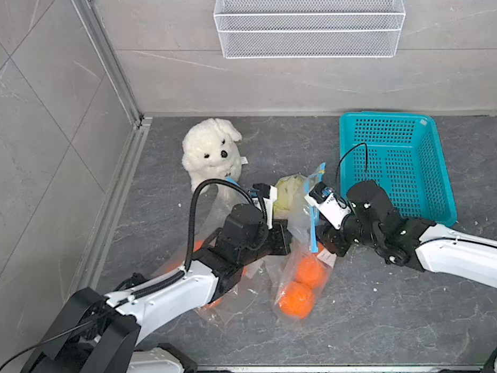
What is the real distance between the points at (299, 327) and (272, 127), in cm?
58.7
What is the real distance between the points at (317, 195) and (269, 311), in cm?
29.8
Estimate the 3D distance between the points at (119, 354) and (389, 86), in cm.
98.9
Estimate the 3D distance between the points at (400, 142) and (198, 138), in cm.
57.7
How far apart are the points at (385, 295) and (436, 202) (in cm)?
26.2
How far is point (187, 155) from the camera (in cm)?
90.7
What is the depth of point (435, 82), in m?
1.175
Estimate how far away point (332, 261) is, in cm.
83.0
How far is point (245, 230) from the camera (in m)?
0.679
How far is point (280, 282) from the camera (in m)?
0.820
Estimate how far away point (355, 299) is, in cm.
86.6
